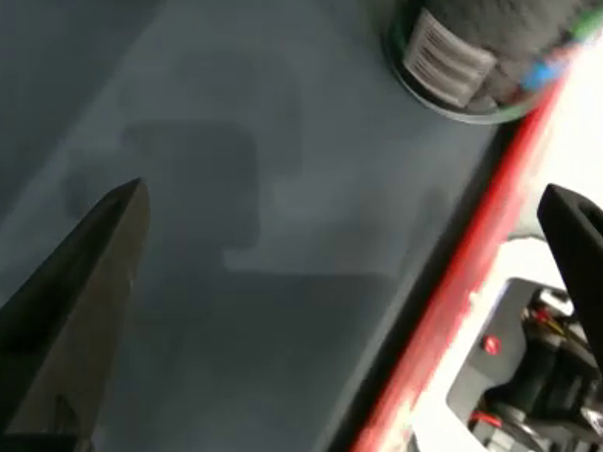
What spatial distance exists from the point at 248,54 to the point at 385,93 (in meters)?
0.055

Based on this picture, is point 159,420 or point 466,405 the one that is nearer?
point 159,420

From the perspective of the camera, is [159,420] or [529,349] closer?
[159,420]

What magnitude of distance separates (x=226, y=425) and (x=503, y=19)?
14.6 centimetres

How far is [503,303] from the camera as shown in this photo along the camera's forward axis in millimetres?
907

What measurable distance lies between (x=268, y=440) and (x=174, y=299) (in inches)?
2.21

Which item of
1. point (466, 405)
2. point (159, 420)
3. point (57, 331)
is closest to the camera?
point (57, 331)

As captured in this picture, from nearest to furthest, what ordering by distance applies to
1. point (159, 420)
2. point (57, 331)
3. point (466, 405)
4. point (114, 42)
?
point (57, 331)
point (159, 420)
point (114, 42)
point (466, 405)

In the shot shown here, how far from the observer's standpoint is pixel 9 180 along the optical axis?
0.605 ft

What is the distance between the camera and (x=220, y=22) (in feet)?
0.648

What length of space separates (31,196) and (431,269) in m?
0.146

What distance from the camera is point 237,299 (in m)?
0.174

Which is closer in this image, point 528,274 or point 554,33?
point 554,33

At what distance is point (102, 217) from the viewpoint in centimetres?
10.7

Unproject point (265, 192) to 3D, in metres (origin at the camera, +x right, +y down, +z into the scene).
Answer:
(-0.013, -0.012, 0.182)

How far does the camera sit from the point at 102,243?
101mm

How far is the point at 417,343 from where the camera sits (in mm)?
173

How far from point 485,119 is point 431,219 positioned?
42mm

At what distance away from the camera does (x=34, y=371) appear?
0.242ft

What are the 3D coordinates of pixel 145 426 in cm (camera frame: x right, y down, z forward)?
(-5.1, 6.6, 16.5)

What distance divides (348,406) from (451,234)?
7.0cm

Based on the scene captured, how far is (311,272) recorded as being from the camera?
175mm

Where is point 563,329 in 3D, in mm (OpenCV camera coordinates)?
(489, 194, 929)
